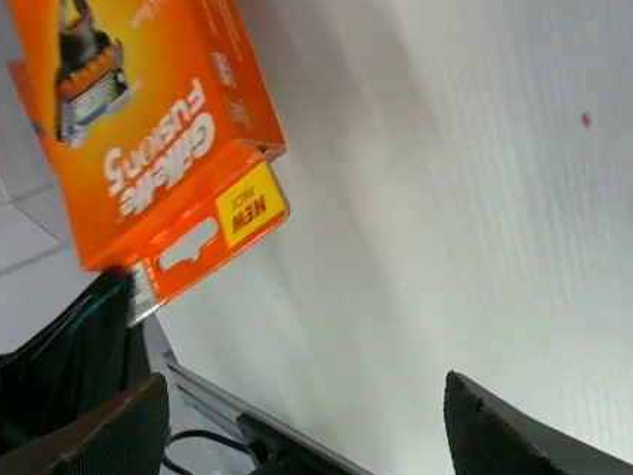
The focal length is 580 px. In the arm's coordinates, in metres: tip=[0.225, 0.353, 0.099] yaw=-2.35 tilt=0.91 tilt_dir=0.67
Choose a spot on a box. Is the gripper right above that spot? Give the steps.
Box: at (151, 108)
Spot straight below the gripper: (526, 247)
Error right in the image ≈ -0.116 m
Error up in the image ≈ 0.026 m
Image right, in the arm's axes = (cos(yaw), sin(yaw)) = (cos(-2.35), sin(-2.35)) = (-0.703, -0.711)
Image up, in the arm's axes = (-sin(yaw), cos(yaw)) = (0.711, -0.703)
Move = error right · image right + error up · image up = -0.116 · (-0.703, -0.711) + 0.026 · (0.711, -0.703) = (0.100, 0.064) m
Target = tip + move = (0.225, 0.353) + (0.100, 0.064) = (0.325, 0.417) m
Length of the move = √(0.100² + 0.064²) = 0.119 m
Lined up (within 0.02 m)? 0.119 ≥ 0.02, so no
